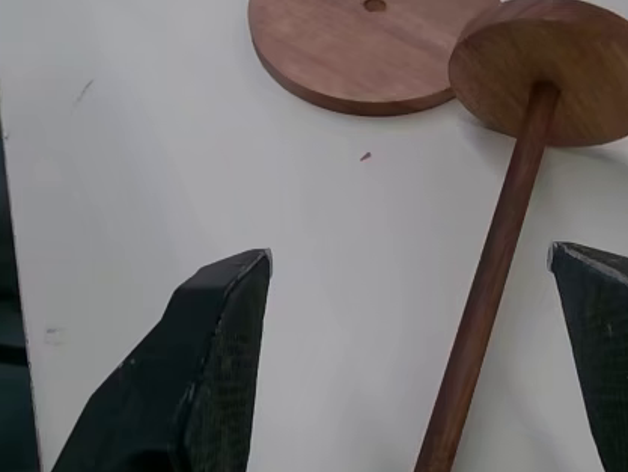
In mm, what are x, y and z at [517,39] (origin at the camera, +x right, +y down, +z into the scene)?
(78, -76, 222)

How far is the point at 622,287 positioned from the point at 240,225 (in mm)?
211

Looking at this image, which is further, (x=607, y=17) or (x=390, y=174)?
(x=390, y=174)

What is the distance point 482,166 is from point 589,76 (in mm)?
70

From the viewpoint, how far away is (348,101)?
293 millimetres

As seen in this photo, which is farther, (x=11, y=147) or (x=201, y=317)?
(x=11, y=147)

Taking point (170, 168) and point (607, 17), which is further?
point (170, 168)

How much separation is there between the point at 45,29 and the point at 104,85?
6.1cm

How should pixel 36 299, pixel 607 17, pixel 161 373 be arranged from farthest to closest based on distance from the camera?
pixel 36 299 → pixel 607 17 → pixel 161 373

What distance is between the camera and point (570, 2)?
0.684 feet

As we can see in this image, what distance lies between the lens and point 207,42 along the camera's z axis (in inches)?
12.92

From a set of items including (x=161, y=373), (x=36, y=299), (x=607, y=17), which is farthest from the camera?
(x=36, y=299)

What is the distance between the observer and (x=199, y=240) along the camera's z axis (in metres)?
0.270

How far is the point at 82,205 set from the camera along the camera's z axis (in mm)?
283

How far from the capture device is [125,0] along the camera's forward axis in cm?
34.7

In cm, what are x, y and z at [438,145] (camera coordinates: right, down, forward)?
(6.2, -4.5, 28.9)

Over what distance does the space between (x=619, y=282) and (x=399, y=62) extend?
244mm

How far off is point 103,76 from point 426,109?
0.565 ft

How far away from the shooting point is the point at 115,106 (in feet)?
1.019

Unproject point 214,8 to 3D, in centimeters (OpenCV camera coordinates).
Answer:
(-5.7, -13.1, 34.0)

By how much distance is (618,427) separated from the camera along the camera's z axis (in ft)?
0.249

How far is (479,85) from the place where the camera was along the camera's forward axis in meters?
0.258

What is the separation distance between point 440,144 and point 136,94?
0.522 ft
